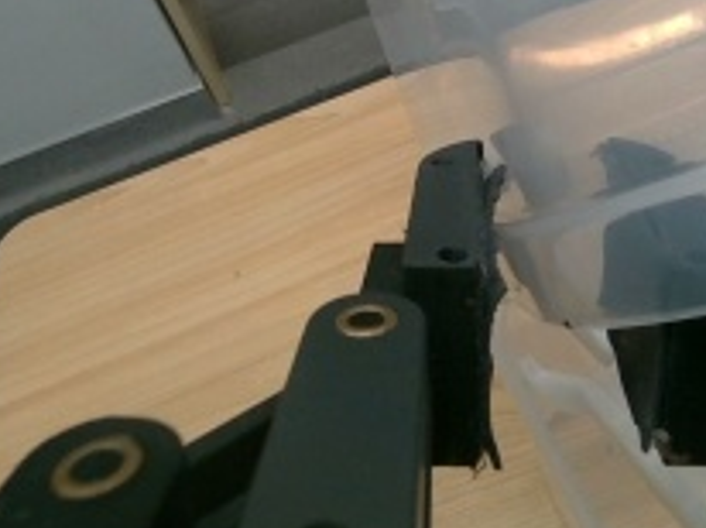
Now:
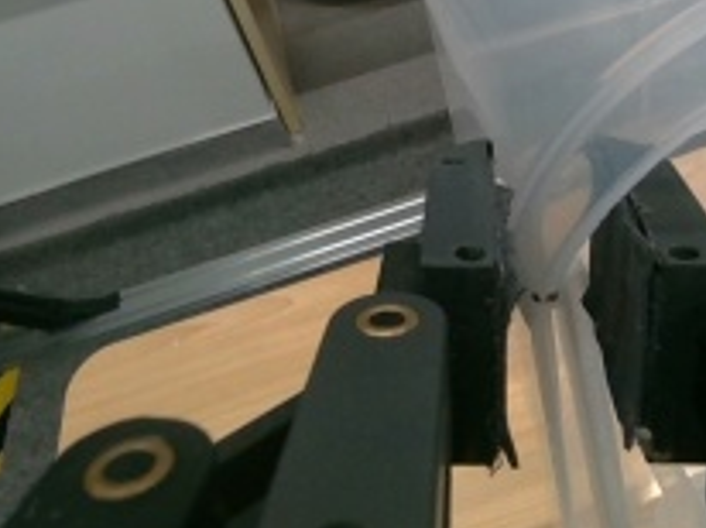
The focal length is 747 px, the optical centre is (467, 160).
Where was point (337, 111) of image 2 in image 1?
[264, 81]
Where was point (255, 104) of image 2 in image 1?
[180, 77]
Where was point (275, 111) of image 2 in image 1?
[202, 83]
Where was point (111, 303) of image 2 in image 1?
hidden
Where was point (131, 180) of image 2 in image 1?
[59, 161]
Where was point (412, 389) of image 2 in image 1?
on the gripper
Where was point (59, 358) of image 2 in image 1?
out of view
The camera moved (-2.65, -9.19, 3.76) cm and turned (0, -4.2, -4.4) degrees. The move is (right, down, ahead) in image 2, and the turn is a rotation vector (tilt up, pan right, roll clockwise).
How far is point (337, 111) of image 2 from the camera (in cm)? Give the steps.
In image 1: (264, 81)
Lens distortion: small
Corrected for the turn = (264, 81) rotated by (0, 4.2, 4.4) degrees = (328, 69)
Disparity in y = 69 - 111 = -42 px
Pixels from centre = 69 - 160 = -91 px
Depth = (focal length * move down - pixels from centre * move ahead) / disparity = (747 * (-9.19) - (-91) * 3.76) / (-42) = (-6864.93 - (-342.16)) / (-42) = -6522.77 / (-42) = 155.3 cm
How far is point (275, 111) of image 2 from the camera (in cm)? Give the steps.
In image 1: (202, 83)
Lens distortion: small
Corrected for the turn = (202, 83) rotated by (0, 4.2, 4.4) degrees = (269, 67)
Disparity in y = 67 - 111 = -44 px
Pixels from centre = 67 - 160 = -93 px
Depth = (focal length * move down - pixels from centre * move ahead) / disparity = (747 * (-9.19) - (-93) * 3.76) / (-44) = (-6864.93 - (-349.68)) / (-44) = -6515.25 / (-44) = 148.1 cm
